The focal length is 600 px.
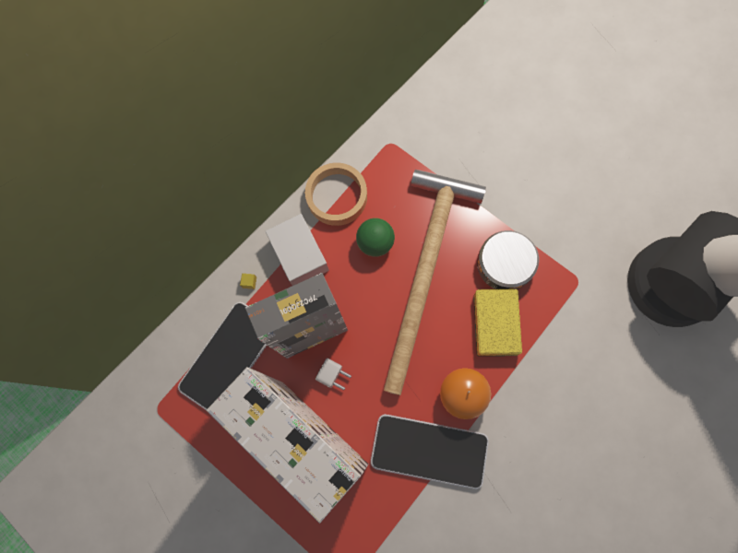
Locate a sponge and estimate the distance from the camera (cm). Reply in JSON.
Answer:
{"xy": [497, 323], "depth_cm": 84.4}

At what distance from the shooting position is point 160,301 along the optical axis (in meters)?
1.508

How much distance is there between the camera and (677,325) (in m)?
0.847

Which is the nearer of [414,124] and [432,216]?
[432,216]

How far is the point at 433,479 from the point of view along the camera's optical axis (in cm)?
81.5

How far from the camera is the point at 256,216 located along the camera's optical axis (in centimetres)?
159.6

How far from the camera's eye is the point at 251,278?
883 mm

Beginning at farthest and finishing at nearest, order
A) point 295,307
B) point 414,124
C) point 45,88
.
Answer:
1. point 414,124
2. point 45,88
3. point 295,307

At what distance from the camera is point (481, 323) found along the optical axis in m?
0.845

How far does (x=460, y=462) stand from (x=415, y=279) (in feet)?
0.853

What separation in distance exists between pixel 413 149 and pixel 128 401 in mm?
568

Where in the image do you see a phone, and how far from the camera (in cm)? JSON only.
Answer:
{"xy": [222, 358], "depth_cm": 86.5}

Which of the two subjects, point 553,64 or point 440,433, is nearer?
point 440,433

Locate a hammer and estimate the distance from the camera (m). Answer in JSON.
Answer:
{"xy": [426, 265], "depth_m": 0.871}

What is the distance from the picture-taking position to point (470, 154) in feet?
3.083

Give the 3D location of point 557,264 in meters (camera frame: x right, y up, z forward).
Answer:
(0.279, 0.017, 0.890)

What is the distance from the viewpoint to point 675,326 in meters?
0.854

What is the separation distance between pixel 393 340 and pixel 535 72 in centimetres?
49.2

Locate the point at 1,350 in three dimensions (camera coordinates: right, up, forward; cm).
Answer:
(-68.9, -13.9, 112.9)

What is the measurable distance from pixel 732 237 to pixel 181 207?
100.2 centimetres
